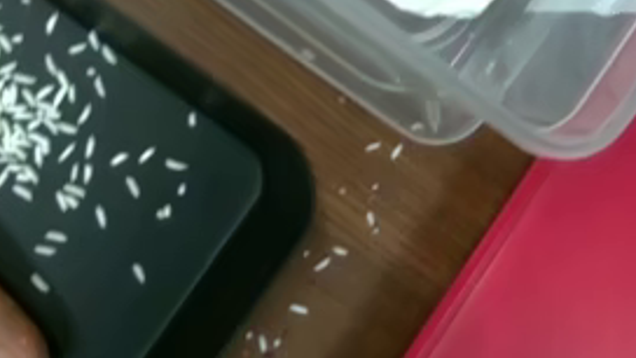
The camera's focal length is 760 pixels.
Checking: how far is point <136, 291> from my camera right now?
Approximately 26.6 centimeters.
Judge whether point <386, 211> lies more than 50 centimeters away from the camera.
no
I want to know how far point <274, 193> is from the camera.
Roughly 27.0 centimeters.
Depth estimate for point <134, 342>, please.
26.8 centimeters from the camera.
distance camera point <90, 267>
The camera is 26.1 centimeters from point <90, 267>.
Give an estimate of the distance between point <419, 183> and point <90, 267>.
About 11.9 centimeters apart.
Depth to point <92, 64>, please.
The depth is 25.2 centimeters.
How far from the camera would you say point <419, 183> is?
It's about 28.4 centimeters away.
